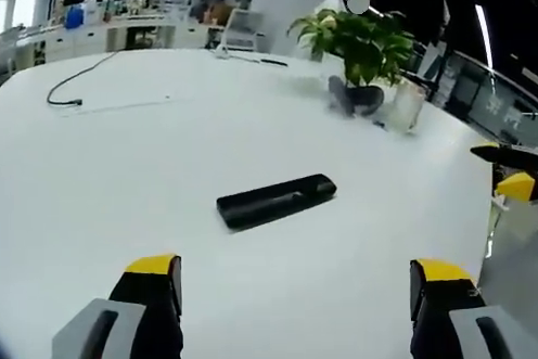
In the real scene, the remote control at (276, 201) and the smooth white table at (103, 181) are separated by 21.3 centimetres, point to point.
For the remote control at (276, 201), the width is 4.1 centimetres.
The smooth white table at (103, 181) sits 19.6 centimetres from the camera.
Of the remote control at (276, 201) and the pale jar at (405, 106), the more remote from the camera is the pale jar.
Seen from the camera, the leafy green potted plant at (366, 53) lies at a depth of 59.3 centimetres.
